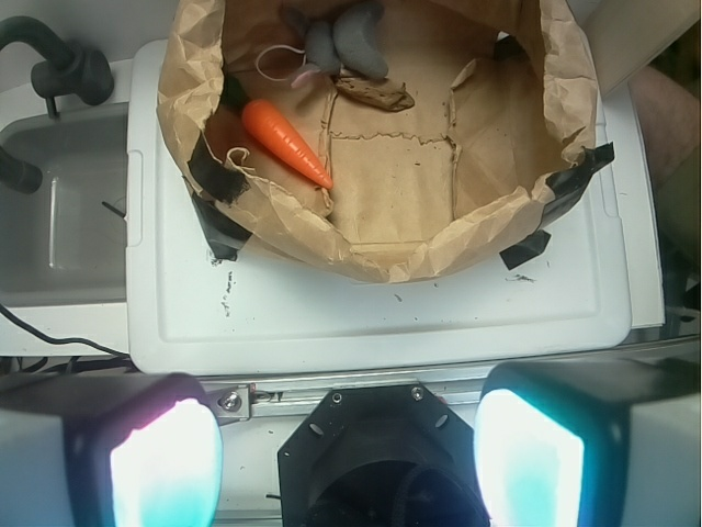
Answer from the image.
is the camera less than 170mm away from the surface at (149, 153)
no
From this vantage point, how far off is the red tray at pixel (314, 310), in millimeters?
no red tray in this image
Tell me the distance from the camera to the surface at (415, 197). I need it in millimeters.
307mm
Give a pixel on the white tray, and its distance along the optical axis in millimeters.
(373, 331), 294mm
